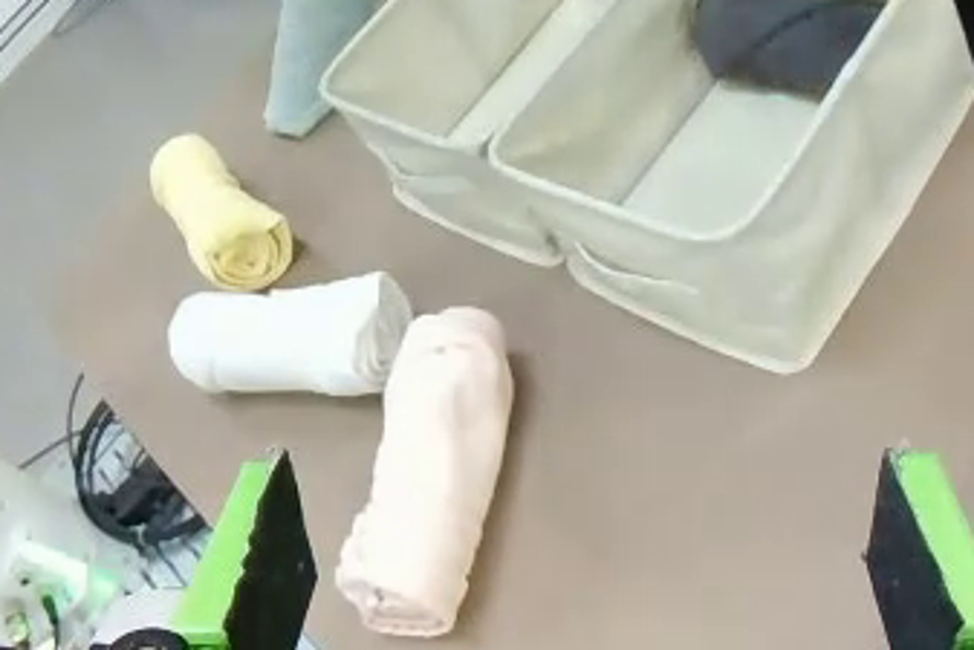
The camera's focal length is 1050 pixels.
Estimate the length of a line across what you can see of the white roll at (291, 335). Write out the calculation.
Actual size ≈ 8.1 cm
Edge pixels: (286, 289), (297, 389)
Size in pixels = √((297 − 286)² + (389 − 289)²) = 101 px
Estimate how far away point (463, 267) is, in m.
0.85
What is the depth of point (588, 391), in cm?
72.0
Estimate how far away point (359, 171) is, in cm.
99.2
